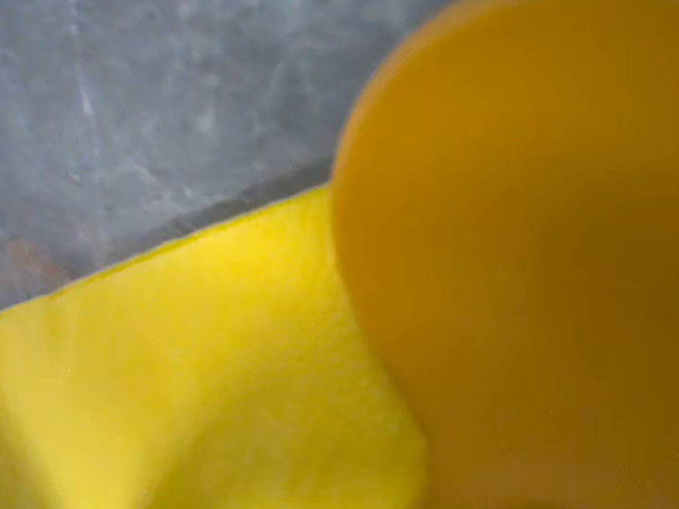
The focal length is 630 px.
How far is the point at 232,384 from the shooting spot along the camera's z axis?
7.8cm

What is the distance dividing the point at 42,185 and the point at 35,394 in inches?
1.37

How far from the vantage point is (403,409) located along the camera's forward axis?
7.0 cm

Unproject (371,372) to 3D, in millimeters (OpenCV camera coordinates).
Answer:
(3, 12, 71)

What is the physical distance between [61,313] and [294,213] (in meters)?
0.045

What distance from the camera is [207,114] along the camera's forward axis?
7.4cm

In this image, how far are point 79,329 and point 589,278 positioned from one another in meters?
0.068

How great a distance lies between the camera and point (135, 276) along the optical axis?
0.274 feet

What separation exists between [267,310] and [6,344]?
56mm

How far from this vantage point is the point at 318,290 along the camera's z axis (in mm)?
71

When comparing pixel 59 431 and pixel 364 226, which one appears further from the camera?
pixel 59 431

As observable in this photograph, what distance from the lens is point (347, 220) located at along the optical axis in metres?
0.067

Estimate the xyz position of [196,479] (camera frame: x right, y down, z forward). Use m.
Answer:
(-0.020, 0.030, 0.085)

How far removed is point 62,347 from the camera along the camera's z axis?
0.304 ft

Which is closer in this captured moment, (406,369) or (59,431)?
(406,369)

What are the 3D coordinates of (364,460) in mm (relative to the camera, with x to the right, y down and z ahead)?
(2, 22, 73)

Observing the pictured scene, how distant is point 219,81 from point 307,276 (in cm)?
2.3

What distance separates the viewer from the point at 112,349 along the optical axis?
3.42 inches

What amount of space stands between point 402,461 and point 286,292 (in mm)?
21

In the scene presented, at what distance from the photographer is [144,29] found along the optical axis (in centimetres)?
7.4
